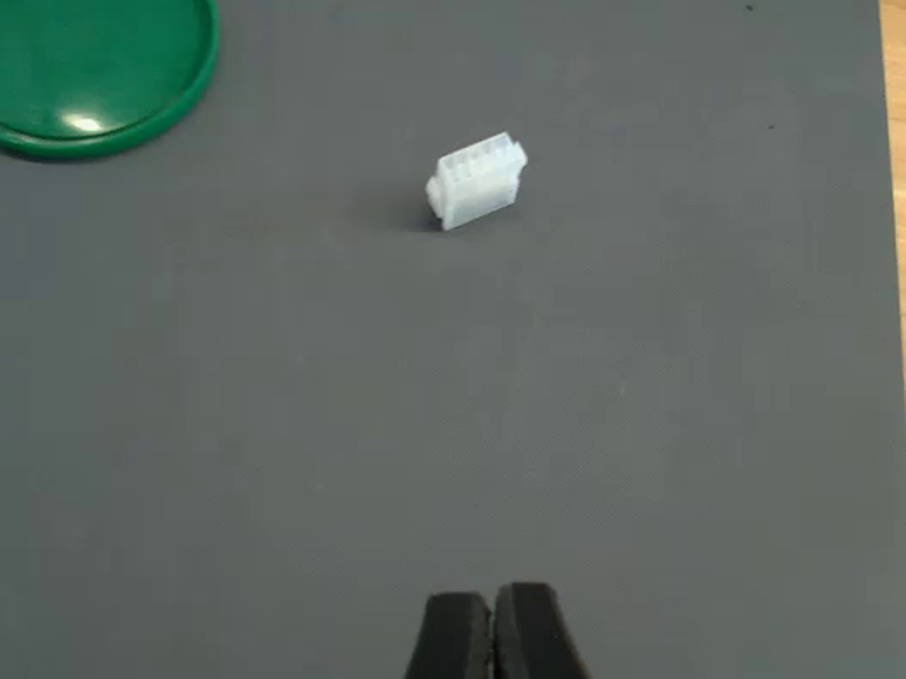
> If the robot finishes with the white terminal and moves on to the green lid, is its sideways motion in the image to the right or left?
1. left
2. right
1. left
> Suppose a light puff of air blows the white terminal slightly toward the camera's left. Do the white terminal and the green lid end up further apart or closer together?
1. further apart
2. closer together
2. closer together
